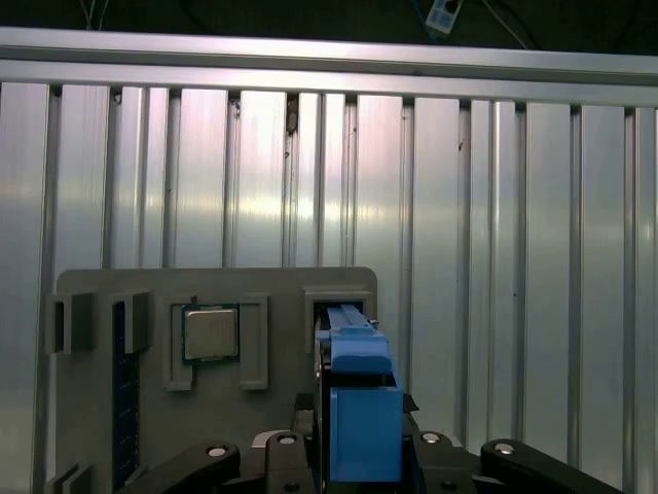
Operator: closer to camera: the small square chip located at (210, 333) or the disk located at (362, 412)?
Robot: disk
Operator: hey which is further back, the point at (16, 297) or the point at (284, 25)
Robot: point at (284, 25)
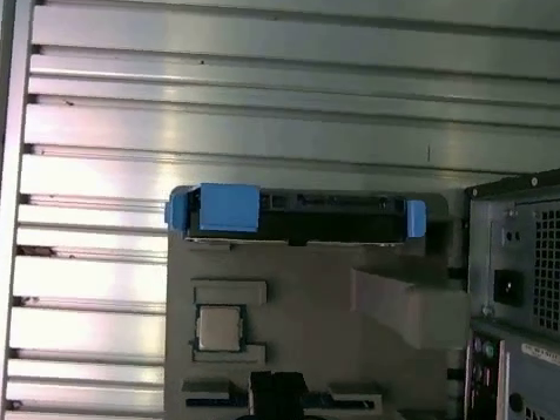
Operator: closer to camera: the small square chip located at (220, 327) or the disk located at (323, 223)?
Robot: disk
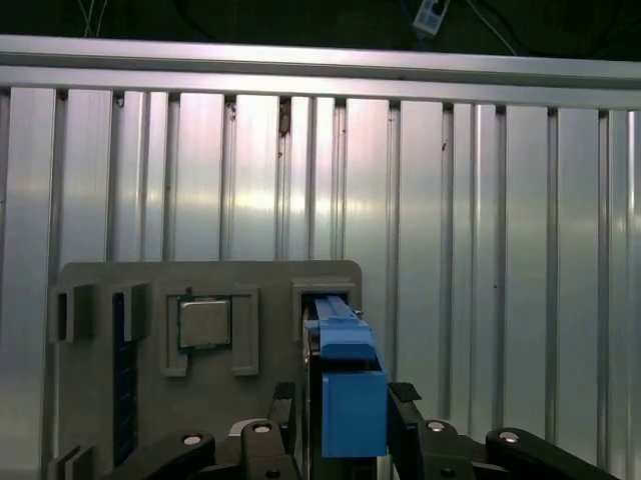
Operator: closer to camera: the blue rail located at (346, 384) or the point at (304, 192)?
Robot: blue rail located at (346, 384)
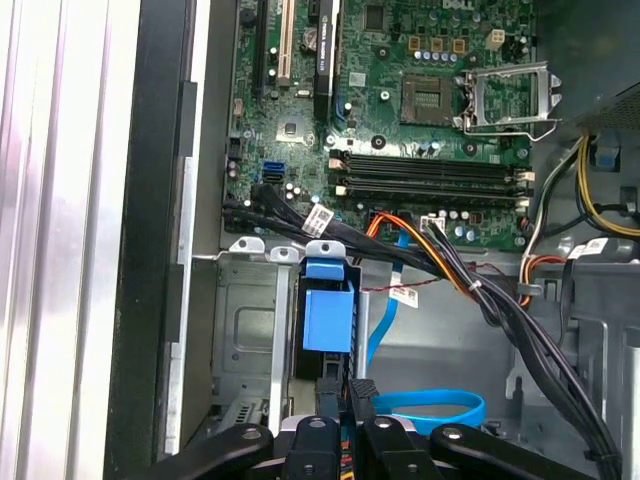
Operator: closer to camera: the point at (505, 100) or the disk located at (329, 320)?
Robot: disk located at (329, 320)
